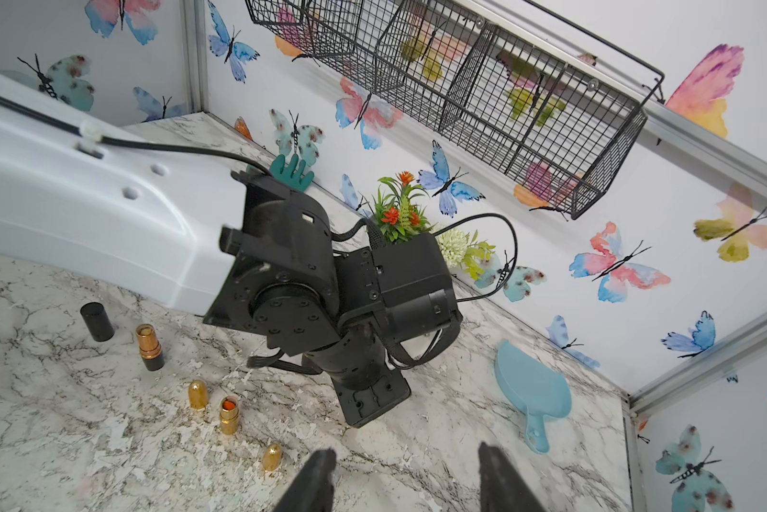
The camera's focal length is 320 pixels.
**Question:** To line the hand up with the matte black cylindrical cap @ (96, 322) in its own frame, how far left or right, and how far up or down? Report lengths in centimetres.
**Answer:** Shift 33.8 cm to the left and 10.6 cm down.

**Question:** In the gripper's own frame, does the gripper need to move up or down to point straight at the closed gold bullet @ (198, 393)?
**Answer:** To aim directly at the closed gold bullet @ (198, 393), the end effector must shift, in its own frame, down.

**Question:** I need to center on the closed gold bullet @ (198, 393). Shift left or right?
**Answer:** left

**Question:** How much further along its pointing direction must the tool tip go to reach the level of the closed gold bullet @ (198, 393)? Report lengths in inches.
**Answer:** Around 8.0 in forward.

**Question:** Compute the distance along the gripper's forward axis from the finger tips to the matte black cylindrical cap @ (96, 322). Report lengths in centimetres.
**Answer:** It's 23.8 cm.

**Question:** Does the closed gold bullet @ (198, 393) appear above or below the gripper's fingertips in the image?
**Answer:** In the image, the closed gold bullet @ (198, 393) is above the gripper's fingertips.

